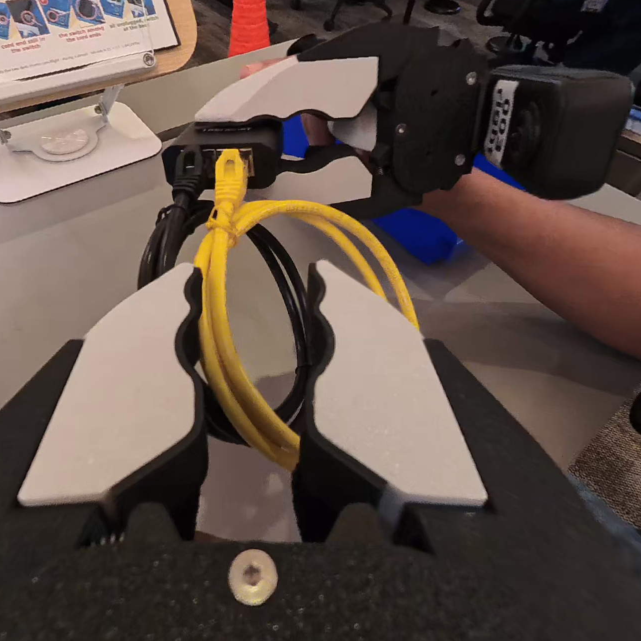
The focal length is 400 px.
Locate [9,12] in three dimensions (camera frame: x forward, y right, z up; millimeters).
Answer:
(318, -294, 290)

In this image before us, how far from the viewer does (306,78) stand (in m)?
0.187

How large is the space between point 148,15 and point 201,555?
52.4 cm

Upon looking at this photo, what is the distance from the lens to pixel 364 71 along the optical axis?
0.639 ft

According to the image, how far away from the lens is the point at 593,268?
0.345m

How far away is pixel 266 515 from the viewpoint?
29.4 cm

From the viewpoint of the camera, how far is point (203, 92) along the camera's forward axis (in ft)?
2.027

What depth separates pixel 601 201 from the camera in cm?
57.5

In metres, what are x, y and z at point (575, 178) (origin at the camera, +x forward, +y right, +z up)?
(0.167, 0.093, 0.055)

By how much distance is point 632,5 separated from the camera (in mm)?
1579

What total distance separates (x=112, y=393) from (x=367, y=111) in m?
0.208

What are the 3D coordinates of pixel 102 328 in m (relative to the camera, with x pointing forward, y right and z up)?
(0.088, -0.052, -0.002)

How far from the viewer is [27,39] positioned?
33.2 centimetres

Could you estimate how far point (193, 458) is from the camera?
0.070 metres

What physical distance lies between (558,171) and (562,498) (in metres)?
0.137
